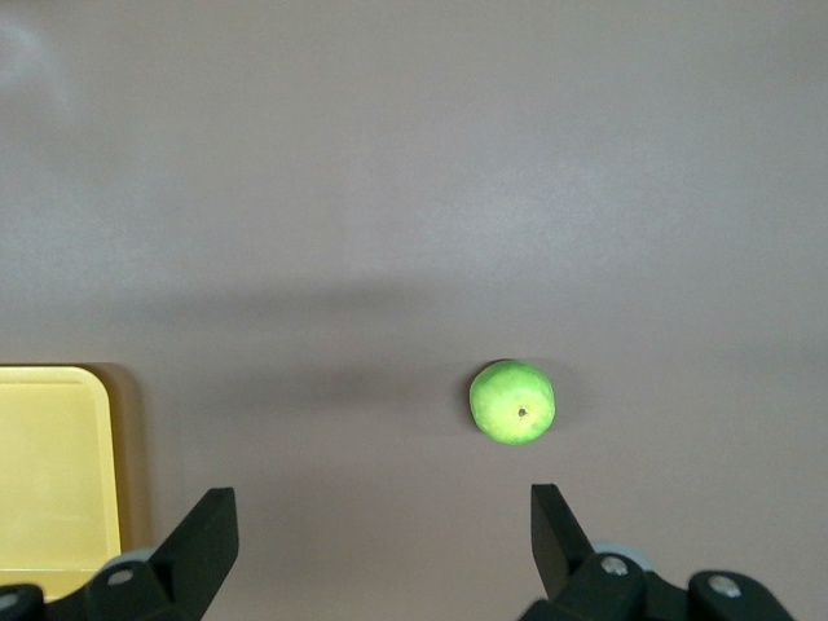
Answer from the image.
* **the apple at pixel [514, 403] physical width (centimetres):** 8
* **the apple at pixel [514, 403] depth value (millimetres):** 445
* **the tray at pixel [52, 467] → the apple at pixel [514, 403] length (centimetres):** 50
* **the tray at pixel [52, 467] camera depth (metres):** 0.54
